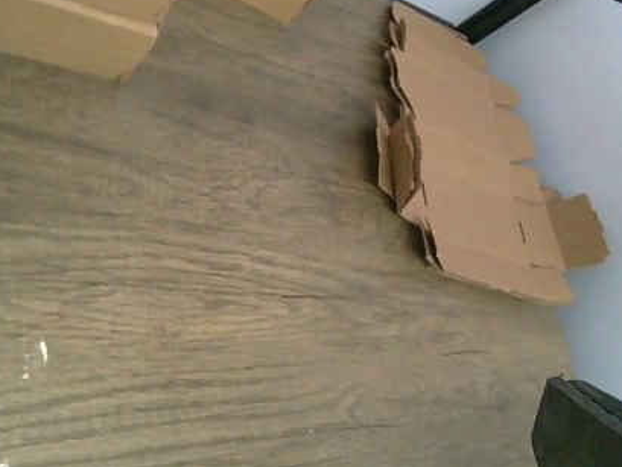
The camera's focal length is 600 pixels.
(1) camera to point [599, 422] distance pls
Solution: 82 mm
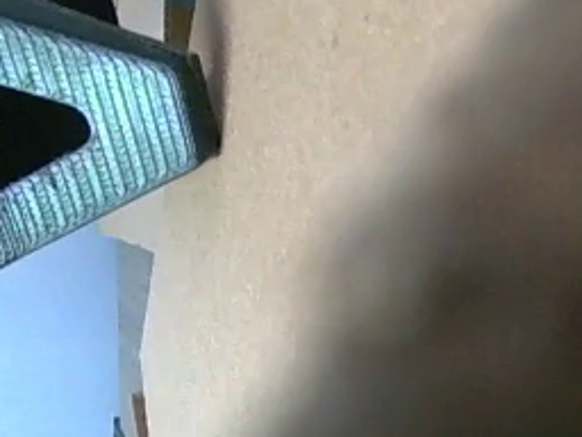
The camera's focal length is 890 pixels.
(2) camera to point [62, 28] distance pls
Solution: 124 mm
